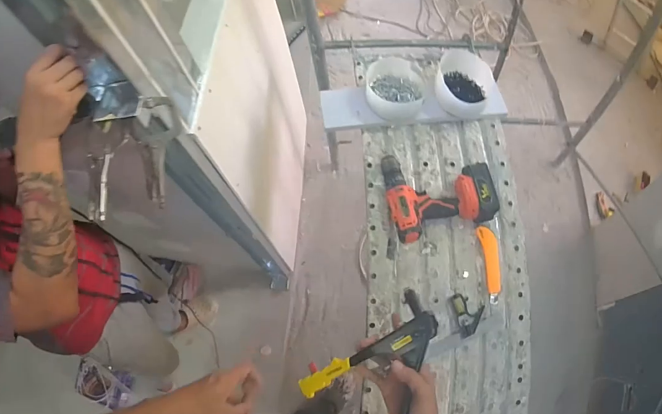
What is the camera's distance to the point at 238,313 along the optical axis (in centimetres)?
151.7

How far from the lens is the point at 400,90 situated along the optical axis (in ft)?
2.934

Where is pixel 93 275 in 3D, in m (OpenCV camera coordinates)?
(-0.491, 0.150, 0.678)

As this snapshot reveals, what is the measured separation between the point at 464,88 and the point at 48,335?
112.5cm

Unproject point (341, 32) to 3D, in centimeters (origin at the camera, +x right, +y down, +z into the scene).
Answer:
(10.4, -97.0, 198.6)

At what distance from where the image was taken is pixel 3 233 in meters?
0.519

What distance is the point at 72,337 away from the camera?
2.109 feet

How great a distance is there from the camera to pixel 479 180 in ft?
2.510

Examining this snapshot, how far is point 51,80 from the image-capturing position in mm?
326

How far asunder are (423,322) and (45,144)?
552mm

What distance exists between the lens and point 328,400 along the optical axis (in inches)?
50.55

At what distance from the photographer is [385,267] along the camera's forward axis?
798mm

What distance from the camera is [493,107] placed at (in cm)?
87.4

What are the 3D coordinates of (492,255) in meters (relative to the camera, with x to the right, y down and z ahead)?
(0.355, 0.101, 0.765)

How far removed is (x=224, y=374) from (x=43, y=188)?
0.361m
